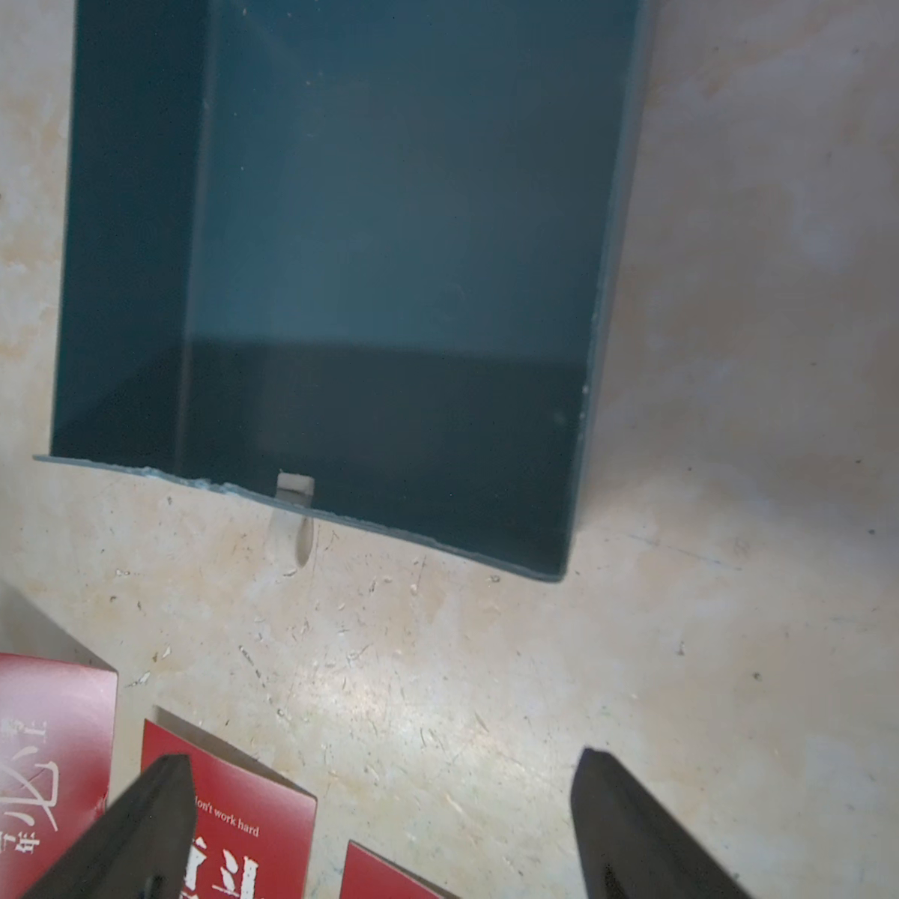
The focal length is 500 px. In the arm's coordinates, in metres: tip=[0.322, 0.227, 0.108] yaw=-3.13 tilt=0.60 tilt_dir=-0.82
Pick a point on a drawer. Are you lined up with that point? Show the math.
Drawer: pixel (379, 234)
Going straight down, the gripper lands at: (501, 613)
Error right in the picture ≈ -0.047 m
Error up in the picture ≈ 0.129 m
Picture right, in the arm's axes = (cos(yaw), sin(yaw)) = (cos(-3.13), sin(-3.13)) = (-1.000, -0.012)
Picture up, in the arm's axes = (-sin(yaw), cos(yaw)) = (0.012, -1.000)
Move = error right · picture right + error up · picture up = -0.047 · (-1.000, -0.012) + 0.129 · (0.012, -1.000) = (0.049, -0.128) m
New position = tip + move = (0.322, 0.227) + (0.049, -0.128) = (0.371, 0.099) m
Distance to move = √(0.049² + (-0.128)²) = 0.137 m
Lined up (within 0.02 m)? 0.137 ≥ 0.02, so no
